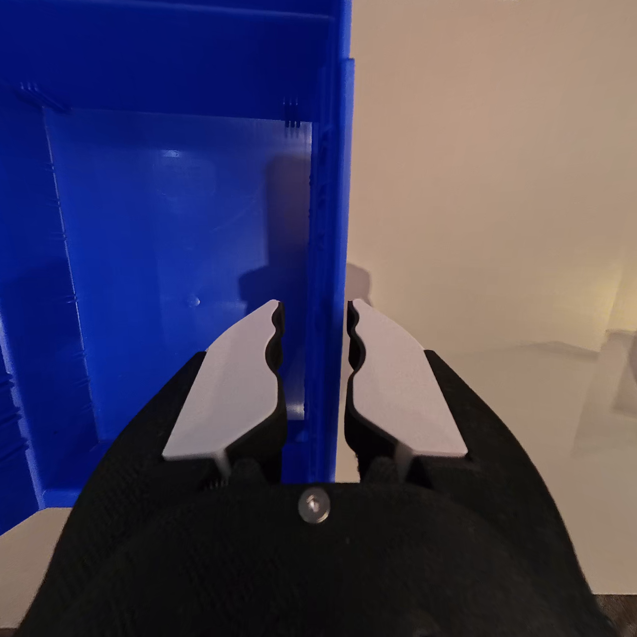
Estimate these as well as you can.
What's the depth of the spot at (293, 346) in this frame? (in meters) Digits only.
0.225
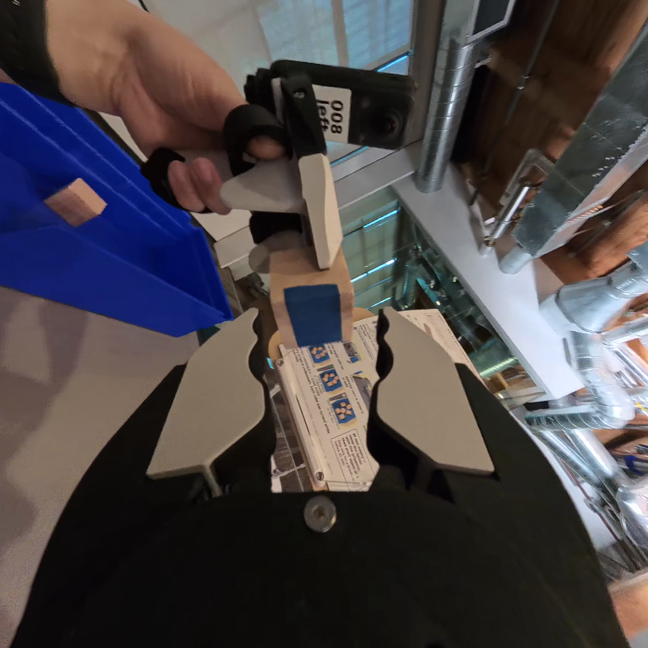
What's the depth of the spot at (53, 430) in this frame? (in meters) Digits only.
0.233
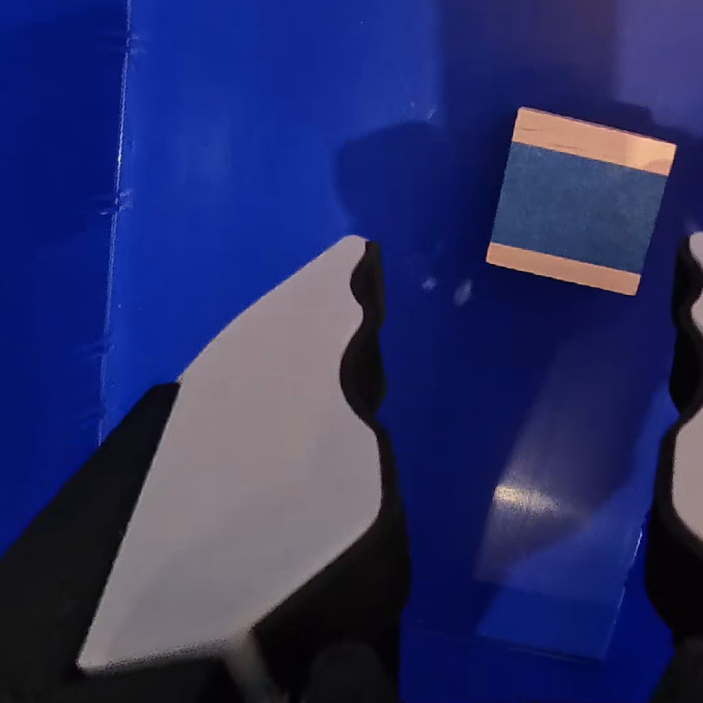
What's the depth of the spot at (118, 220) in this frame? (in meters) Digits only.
0.232
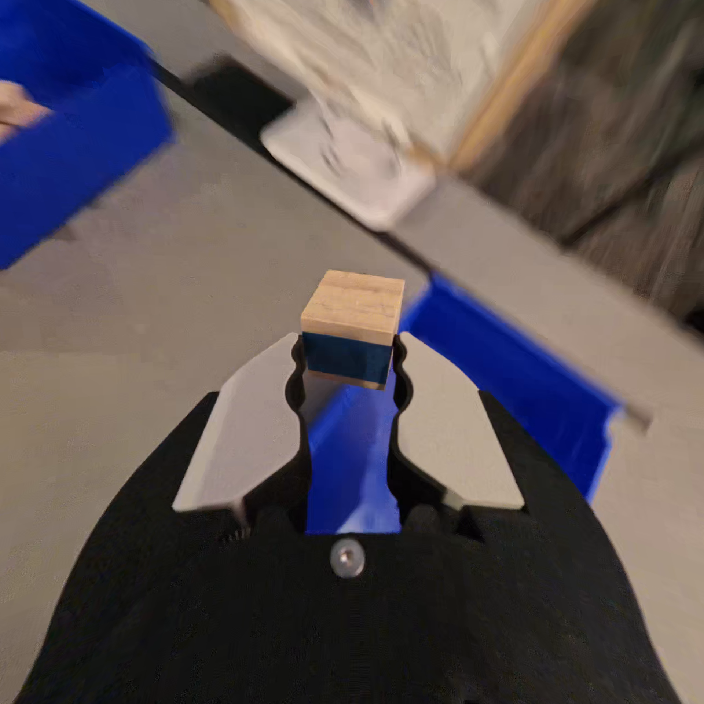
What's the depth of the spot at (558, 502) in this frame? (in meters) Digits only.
0.062
